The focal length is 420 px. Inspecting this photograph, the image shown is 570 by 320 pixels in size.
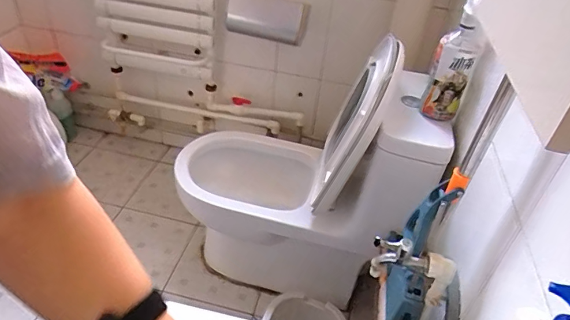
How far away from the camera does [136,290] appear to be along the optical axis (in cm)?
32.0

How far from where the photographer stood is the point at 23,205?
0.27 metres

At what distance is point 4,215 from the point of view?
269mm

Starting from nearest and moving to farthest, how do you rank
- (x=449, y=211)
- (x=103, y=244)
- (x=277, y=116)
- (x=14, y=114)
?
(x=14, y=114) < (x=103, y=244) < (x=449, y=211) < (x=277, y=116)

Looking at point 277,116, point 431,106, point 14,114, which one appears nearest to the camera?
point 14,114

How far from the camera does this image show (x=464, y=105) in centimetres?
96.9

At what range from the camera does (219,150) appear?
4.919 feet

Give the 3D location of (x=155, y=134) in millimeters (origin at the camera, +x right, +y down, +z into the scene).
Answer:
(-589, -118, 1919)

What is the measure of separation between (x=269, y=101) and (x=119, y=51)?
0.63 metres

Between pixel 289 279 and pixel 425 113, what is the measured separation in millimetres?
721

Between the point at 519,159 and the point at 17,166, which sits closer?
the point at 17,166

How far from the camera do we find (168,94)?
6.071 feet

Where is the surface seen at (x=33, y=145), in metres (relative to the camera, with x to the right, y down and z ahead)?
(-0.158, -0.009, 0.267)

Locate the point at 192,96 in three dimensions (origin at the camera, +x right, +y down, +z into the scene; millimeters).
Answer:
(-401, -279, 1836)

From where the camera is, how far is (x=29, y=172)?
268mm

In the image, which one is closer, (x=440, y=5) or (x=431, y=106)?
(x=431, y=106)

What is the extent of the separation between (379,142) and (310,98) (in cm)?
83.6

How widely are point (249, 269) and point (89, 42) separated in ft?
3.54

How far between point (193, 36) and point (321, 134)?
0.64 m

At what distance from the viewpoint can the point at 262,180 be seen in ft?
4.89

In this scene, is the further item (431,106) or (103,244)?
(431,106)

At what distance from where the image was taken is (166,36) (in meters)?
1.68

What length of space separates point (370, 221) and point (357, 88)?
1.202 ft
